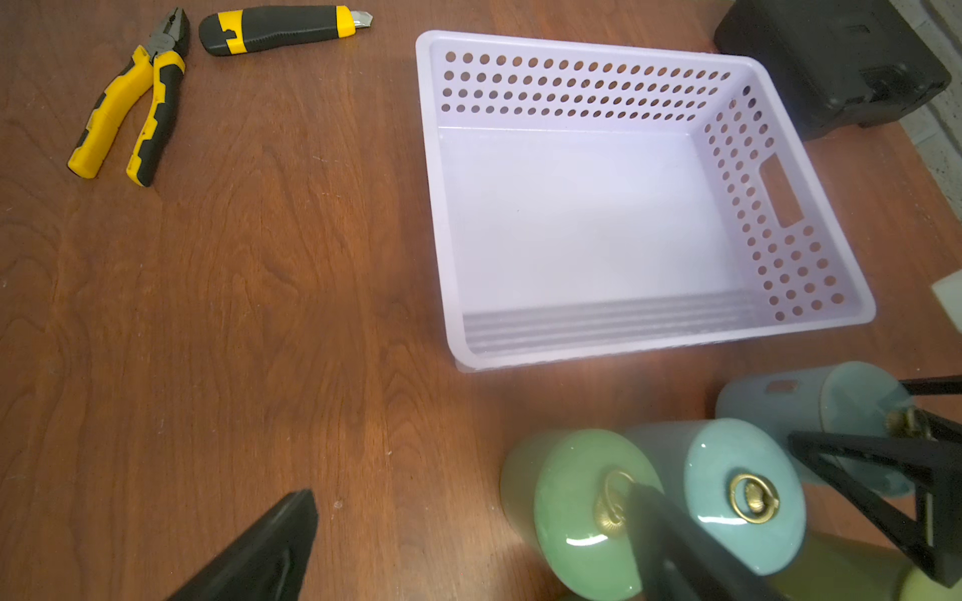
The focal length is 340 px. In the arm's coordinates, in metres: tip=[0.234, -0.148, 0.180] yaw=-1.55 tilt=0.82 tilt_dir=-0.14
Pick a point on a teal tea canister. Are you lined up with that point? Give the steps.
Teal tea canister: pixel (726, 472)
Going straight down, the gripper lands at: (434, 459)
Offset right in the image ≈ 0.162 m
Offset up in the image ≈ -0.002 m
Image right, in the arm's axes = (cos(yaw), sin(yaw)) = (cos(-1.55), sin(-1.55)) = (0.021, -1.000)
Image up, in the arm's axes = (-sin(yaw), cos(yaw)) = (1.000, 0.021)
Move = offset right × image right + offset up × image up = 0.162 × (0.021, -1.000) + (-0.002) × (1.000, 0.021) = (0.001, -0.162) m
New position = tip + move = (0.234, -0.148) + (0.001, -0.162) = (0.235, -0.310) m
Distance to move = √(0.001² + (-0.162)²) = 0.162 m
Lined up (within 0.02 m)? 0.162 ≥ 0.02, so no
